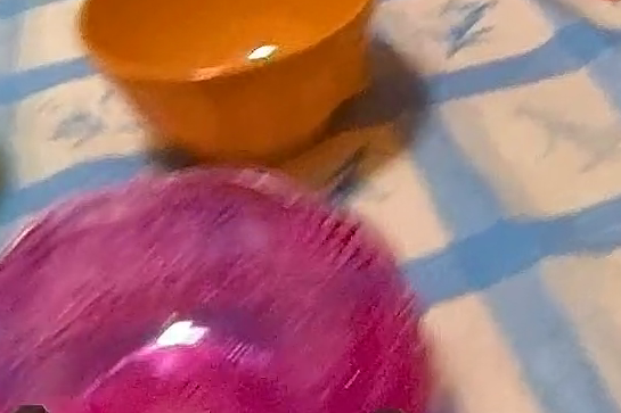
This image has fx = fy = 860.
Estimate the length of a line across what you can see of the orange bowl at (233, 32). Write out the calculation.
Physical size: about 13.9 cm
Edges: (82, 40), (367, 40)
Size in pixels = 367 - 82 = 285 px
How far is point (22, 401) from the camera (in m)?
0.329
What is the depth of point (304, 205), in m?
0.329
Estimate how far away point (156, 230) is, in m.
0.355
